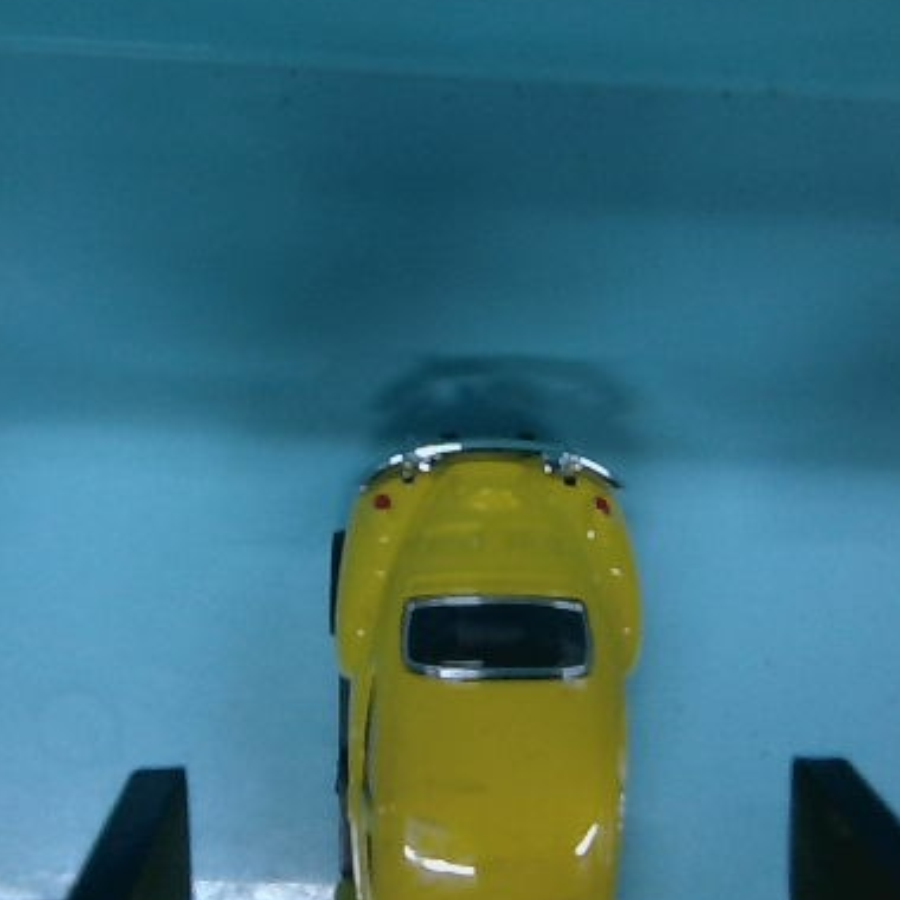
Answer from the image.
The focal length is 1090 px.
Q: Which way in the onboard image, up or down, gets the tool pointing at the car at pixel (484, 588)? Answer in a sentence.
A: In the camera picture, the jaws need to travel toward the car at pixel (484, 588) by going up.
